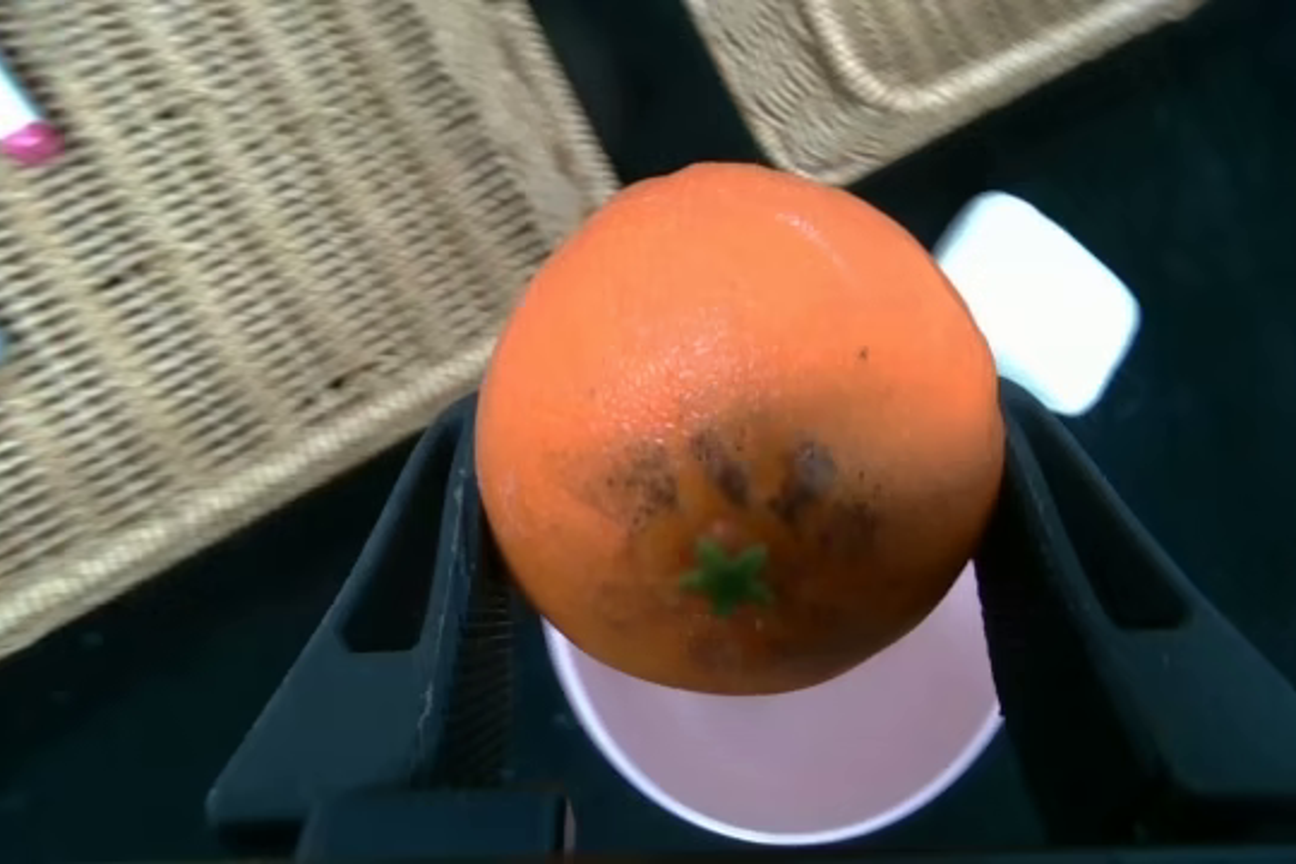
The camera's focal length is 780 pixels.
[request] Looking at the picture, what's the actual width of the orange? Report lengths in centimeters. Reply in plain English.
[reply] Around 6.1 centimetres across.
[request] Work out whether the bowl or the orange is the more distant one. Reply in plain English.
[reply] That would be the bowl.
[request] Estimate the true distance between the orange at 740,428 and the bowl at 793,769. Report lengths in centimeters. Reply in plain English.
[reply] approx 17.6 centimetres
